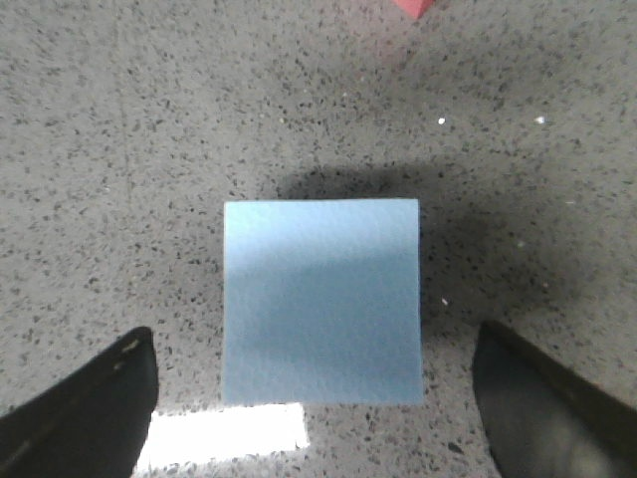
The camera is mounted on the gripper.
1. Give the depth of the spot at (483, 434) relative to the camera.
The camera is 19.9 cm from the spot at (483, 434).
2. What is the depth value of the spot at (170, 345)?
It's about 20.5 cm away.
3. Is the spot at (455, 207) farther from the camera than the spot at (316, 227), or is it the other way around?
The spot at (455, 207) is further.
4. Depth of the spot at (318, 49) from the viewer?
Estimated at 21.7 cm.
5. I'd like the distance from the camera to the spot at (478, 326).
It's roughly 20.3 cm from the lens.
6. Tell me the distance between the spot at (478, 326) and the spot at (318, 49).
My estimate is 13.7 cm.
